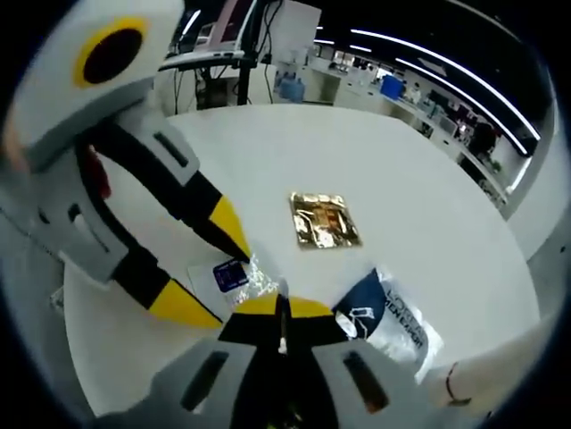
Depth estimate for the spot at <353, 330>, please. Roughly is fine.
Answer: 11 cm
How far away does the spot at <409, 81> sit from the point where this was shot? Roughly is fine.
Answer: 311 cm
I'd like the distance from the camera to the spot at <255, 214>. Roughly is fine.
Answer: 17 cm
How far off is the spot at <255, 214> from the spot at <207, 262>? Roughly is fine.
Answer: 6 cm
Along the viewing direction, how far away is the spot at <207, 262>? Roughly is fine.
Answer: 13 cm
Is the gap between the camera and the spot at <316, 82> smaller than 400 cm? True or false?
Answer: true
